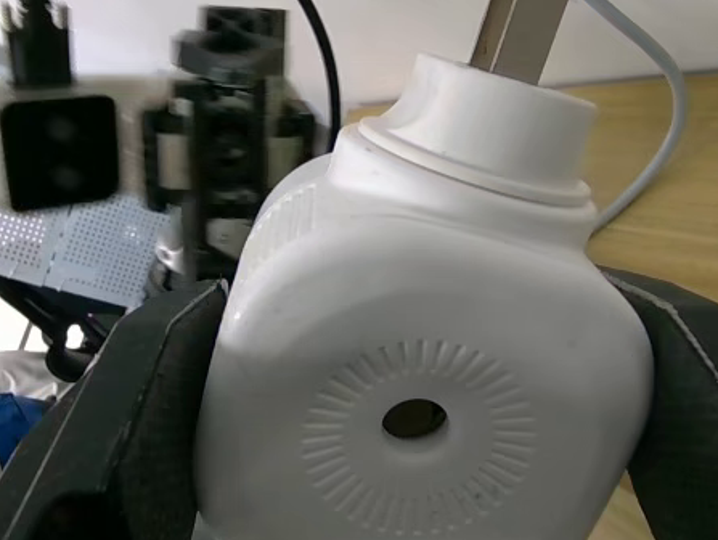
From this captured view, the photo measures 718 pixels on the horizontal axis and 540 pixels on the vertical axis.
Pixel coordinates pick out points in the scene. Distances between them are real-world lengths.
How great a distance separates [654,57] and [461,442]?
293mm

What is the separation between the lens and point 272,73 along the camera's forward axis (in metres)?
0.201

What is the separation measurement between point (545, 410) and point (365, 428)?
2.3cm

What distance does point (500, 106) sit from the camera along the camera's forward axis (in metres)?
0.074

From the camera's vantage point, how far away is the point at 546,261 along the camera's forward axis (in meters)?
0.076

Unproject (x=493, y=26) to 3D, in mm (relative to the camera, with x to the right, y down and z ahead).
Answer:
(18, -33, 83)

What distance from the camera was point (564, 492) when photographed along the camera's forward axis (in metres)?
0.086

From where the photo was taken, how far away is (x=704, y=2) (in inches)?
11.65

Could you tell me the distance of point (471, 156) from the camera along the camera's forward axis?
0.252 ft

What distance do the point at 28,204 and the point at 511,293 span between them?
177mm

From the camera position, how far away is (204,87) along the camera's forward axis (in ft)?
0.648

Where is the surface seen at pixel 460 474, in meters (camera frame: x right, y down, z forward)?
(0.013, 0.027, 0.086)

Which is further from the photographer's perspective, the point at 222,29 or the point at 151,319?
the point at 222,29

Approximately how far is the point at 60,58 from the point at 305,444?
0.175 meters

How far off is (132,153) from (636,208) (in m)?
0.315

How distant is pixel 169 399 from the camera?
0.074 meters

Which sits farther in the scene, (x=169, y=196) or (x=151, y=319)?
(x=169, y=196)

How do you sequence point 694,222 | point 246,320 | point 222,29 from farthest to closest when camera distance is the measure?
point 694,222 > point 222,29 > point 246,320

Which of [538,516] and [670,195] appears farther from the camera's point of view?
[670,195]

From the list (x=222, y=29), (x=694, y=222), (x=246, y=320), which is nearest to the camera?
(x=246, y=320)

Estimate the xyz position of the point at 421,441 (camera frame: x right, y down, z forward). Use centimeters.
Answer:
(0.8, 2.3, 8.6)

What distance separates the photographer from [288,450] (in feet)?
0.271

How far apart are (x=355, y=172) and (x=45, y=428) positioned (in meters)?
0.047
